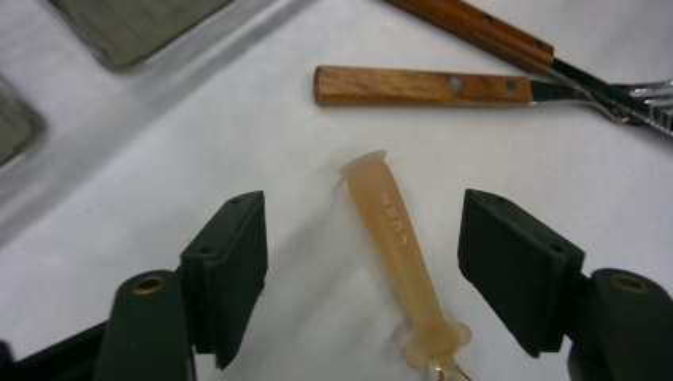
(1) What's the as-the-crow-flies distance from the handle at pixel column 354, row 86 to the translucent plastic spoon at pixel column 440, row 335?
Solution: 10.4 centimeters
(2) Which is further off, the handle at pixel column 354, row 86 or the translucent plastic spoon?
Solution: the handle
